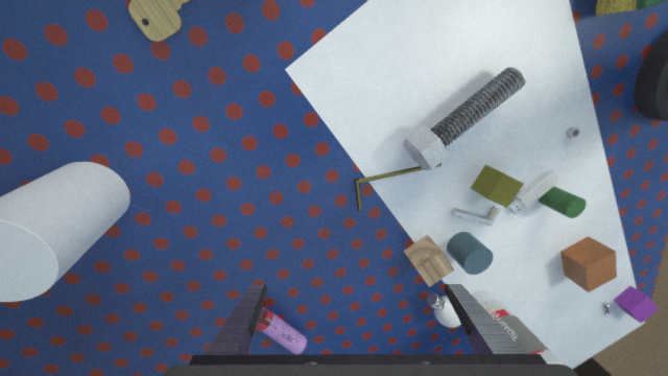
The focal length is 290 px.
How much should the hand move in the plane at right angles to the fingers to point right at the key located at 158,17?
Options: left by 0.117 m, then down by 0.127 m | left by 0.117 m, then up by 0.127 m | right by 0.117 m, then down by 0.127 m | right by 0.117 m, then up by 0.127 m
left by 0.117 m, then up by 0.127 m
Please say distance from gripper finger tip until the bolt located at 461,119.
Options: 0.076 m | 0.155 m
0.155 m
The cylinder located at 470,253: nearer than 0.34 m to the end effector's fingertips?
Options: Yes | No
Yes
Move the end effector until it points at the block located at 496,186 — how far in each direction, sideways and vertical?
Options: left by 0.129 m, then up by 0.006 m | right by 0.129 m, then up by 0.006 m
right by 0.129 m, then up by 0.006 m
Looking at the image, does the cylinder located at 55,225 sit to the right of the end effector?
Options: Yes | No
No
